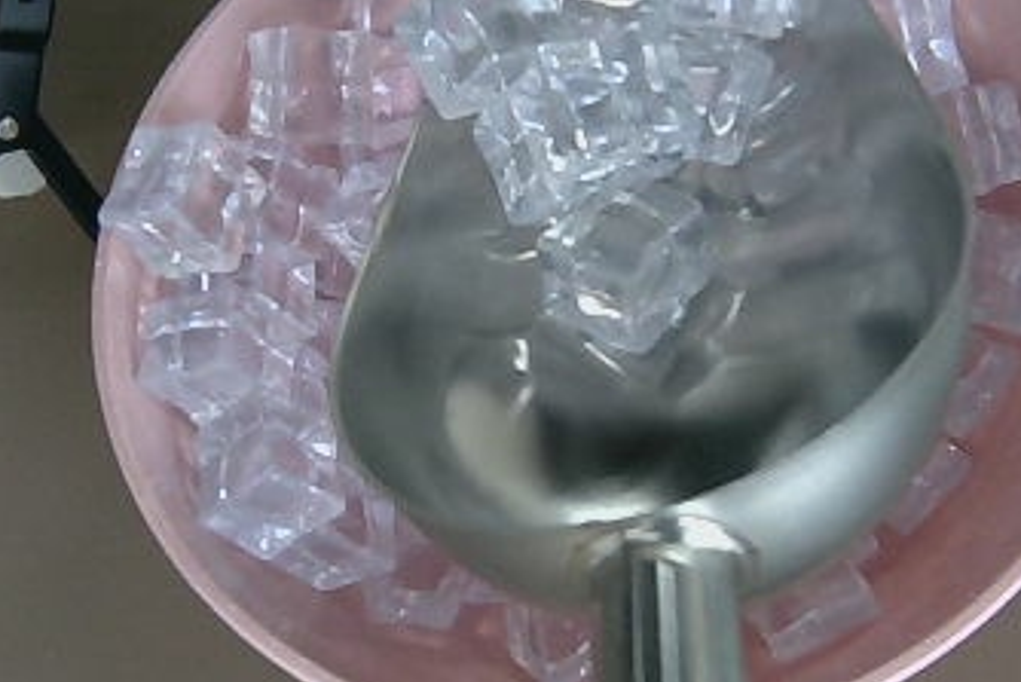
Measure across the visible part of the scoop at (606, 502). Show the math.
True size ≈ 5.6 cm
Edge pixels: (345, 438), (829, 557)
Size in pixels = √((829 − 345)² + (557 − 438)²) = 498 px
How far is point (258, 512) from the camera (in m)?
0.280
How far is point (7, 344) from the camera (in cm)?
38.0
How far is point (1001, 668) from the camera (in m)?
0.315
